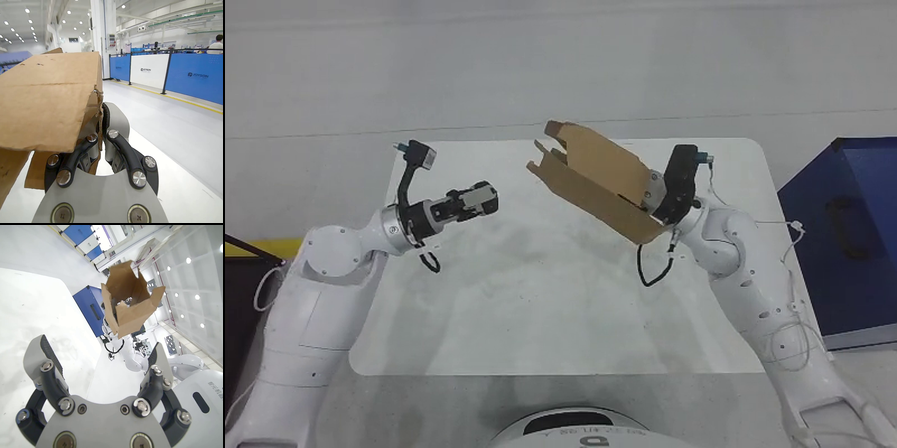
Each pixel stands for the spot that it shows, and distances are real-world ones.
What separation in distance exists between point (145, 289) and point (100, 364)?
88.22 inches

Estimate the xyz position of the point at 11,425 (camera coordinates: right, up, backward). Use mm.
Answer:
(-221, -198, -177)

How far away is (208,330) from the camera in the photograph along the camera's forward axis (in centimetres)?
530.1

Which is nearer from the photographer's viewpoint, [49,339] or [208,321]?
[49,339]

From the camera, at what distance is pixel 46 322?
40.2cm

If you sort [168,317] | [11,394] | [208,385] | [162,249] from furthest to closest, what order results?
[168,317], [162,249], [208,385], [11,394]

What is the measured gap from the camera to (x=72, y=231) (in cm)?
323.6

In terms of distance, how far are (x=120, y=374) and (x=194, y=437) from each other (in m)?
3.108

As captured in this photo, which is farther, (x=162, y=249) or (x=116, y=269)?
(x=162, y=249)

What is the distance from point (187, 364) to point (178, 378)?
9.6 cm

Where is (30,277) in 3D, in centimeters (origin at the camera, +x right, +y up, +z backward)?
(-36.1, 26.8, -41.3)

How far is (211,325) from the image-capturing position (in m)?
5.046

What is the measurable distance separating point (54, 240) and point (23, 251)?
173.1cm

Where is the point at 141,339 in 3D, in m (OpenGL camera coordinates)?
(2.054, -0.214, -7.110)

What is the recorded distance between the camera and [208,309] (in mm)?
4886

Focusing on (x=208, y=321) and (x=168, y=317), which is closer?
(x=208, y=321)

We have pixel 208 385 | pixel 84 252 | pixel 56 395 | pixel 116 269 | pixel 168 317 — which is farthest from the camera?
pixel 168 317

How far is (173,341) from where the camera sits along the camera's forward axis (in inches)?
268.04

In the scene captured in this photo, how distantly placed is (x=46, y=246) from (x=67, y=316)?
2.609 meters

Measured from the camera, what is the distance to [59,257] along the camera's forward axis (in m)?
2.398

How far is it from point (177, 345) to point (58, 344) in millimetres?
7778

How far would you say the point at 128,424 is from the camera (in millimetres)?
52

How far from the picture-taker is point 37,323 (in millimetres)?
359
